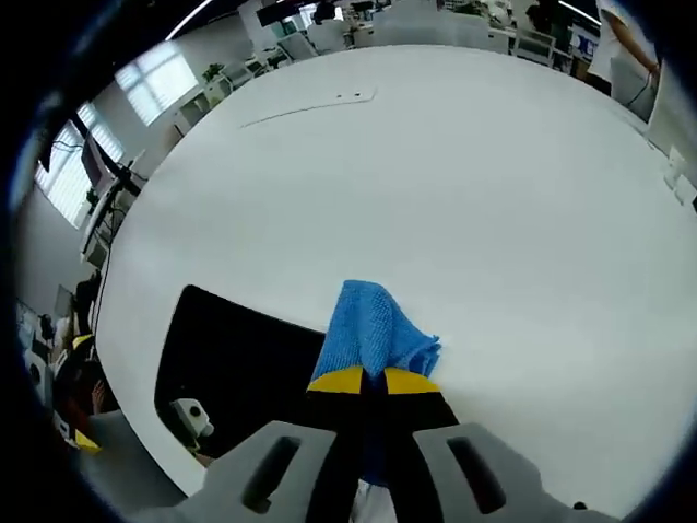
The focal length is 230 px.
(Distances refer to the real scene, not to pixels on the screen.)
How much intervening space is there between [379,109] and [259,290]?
0.959 feet

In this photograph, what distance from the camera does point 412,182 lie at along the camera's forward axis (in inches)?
7.71

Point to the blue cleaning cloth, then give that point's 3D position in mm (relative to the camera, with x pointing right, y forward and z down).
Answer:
(370, 333), at (11, 107, 35)

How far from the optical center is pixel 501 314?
12.4cm

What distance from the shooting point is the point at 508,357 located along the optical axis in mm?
110

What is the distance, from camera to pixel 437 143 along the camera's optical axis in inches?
8.59

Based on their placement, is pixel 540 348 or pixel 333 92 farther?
pixel 333 92

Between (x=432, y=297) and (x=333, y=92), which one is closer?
(x=432, y=297)

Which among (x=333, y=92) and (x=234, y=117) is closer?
(x=333, y=92)

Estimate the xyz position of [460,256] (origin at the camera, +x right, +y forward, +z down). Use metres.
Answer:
(0.080, 0.151, -0.004)

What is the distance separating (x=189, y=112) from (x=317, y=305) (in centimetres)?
447.3

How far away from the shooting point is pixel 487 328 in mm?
123

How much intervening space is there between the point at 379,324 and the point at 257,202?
19.4 cm

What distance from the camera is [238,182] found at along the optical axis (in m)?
0.27

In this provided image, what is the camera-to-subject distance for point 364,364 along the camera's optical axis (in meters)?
0.10

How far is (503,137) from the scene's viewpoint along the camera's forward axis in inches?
8.18

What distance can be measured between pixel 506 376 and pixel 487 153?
0.22 meters

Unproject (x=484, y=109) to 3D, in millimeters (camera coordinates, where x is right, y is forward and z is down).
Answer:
(200, 245, -230)
